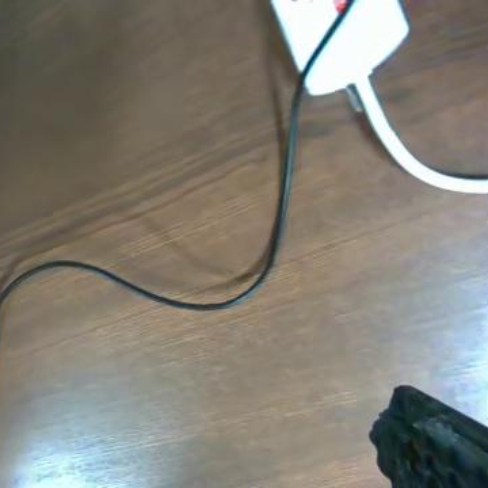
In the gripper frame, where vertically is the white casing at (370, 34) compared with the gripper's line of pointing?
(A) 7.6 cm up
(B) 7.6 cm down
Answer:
(A)
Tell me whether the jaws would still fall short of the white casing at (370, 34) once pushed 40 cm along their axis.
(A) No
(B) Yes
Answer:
(A)
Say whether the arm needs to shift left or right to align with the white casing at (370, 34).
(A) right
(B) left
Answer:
(A)
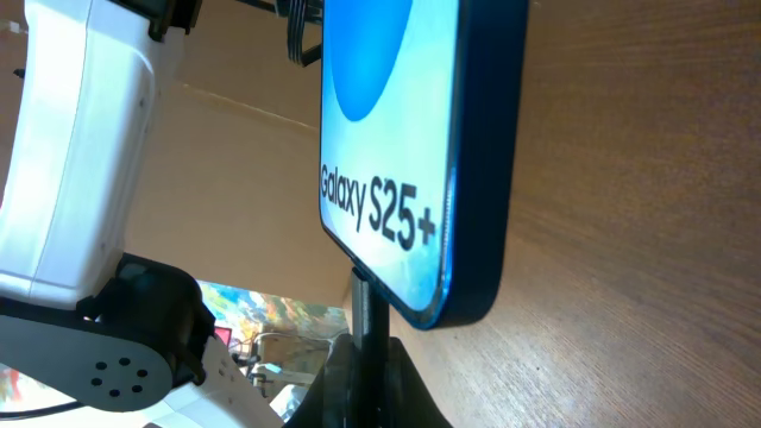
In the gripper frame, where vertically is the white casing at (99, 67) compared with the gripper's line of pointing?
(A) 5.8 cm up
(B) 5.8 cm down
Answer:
(A)
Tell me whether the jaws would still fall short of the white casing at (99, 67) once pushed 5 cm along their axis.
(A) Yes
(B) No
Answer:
(A)
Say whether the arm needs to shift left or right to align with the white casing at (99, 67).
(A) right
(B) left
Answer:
(B)
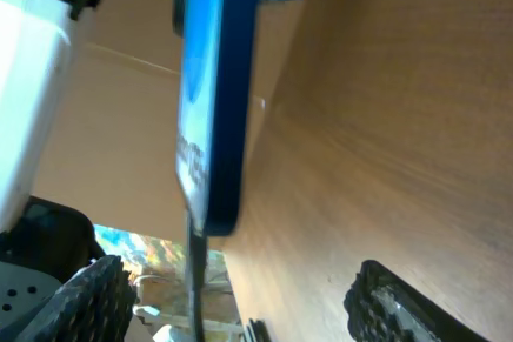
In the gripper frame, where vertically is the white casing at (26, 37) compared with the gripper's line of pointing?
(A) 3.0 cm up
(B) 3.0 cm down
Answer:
(A)
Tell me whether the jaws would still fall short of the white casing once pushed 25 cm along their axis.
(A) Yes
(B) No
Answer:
(B)
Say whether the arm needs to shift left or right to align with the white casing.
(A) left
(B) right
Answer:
(A)
